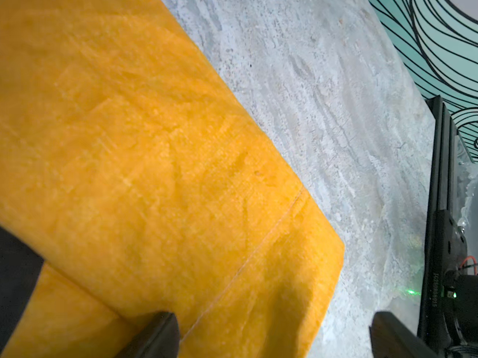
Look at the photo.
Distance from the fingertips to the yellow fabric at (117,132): 4 in.
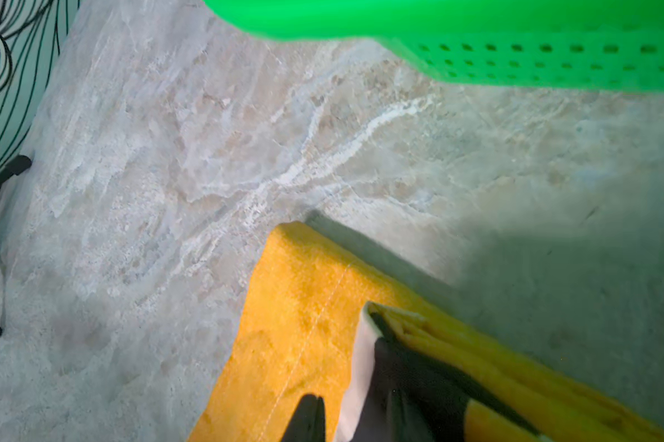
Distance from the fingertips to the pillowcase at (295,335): 3 in.
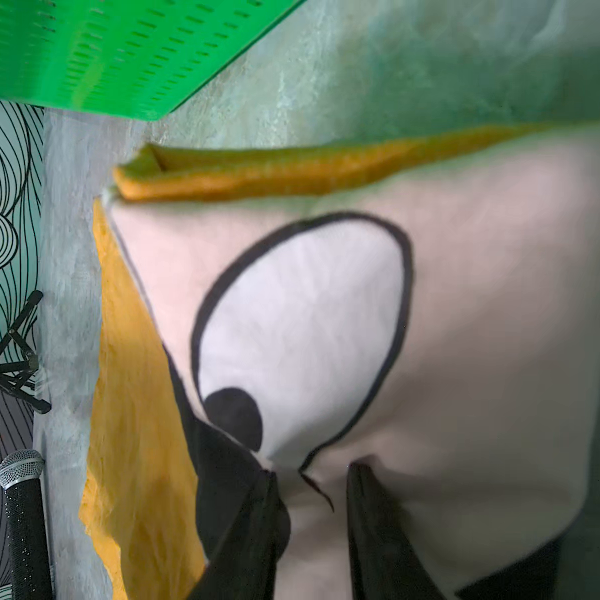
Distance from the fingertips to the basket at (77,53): 7 in.
